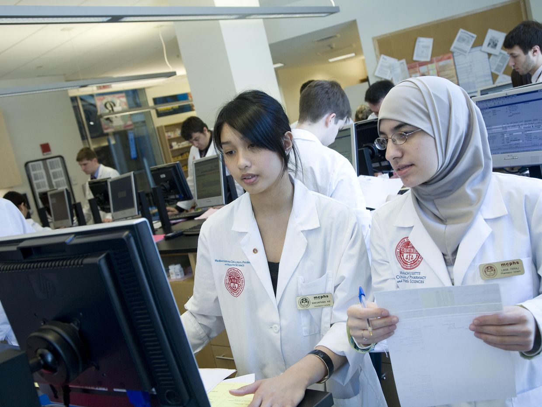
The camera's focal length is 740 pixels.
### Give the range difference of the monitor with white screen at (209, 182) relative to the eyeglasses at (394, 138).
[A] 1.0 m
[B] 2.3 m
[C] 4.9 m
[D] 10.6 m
[B] 2.3 m

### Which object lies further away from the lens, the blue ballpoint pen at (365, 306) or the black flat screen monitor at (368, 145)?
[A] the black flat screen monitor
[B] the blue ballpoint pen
[A] the black flat screen monitor

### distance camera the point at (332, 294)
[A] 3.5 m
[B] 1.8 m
[B] 1.8 m

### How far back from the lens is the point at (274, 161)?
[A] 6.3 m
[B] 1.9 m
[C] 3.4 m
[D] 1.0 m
[B] 1.9 m

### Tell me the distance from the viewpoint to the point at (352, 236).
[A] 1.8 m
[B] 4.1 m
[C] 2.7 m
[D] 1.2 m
[A] 1.8 m

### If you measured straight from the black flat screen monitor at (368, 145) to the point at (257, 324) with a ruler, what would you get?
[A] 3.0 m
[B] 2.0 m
[B] 2.0 m

